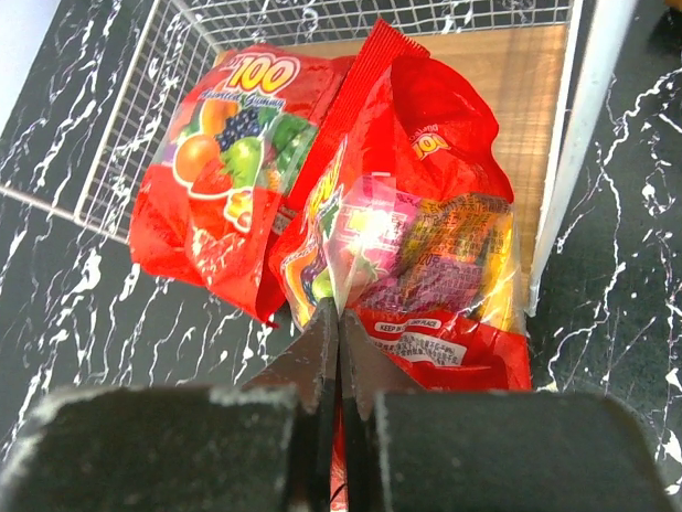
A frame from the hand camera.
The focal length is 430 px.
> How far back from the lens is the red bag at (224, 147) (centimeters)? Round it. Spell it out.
Twenty-eight centimetres.
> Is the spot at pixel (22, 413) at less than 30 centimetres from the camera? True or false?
False.
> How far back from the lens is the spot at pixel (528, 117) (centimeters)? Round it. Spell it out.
Twenty-seven centimetres.
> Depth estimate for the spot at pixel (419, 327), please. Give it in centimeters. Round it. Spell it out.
Fifteen centimetres.
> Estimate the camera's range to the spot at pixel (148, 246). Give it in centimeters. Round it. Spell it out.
Thirty centimetres.
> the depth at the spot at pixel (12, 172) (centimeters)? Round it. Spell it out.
Forty-nine centimetres.
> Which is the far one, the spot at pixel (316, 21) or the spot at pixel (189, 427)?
The spot at pixel (316, 21).
